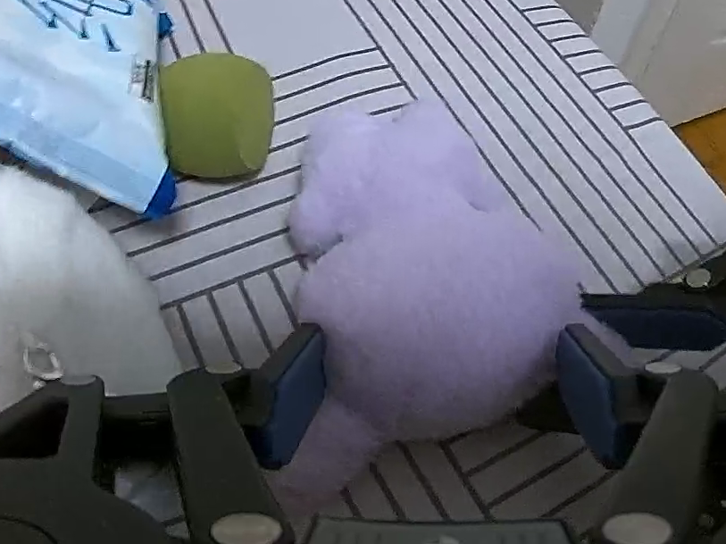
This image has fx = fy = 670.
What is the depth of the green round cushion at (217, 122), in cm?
21.1
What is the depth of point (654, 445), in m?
0.080
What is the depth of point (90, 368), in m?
0.118
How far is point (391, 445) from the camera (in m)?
0.171
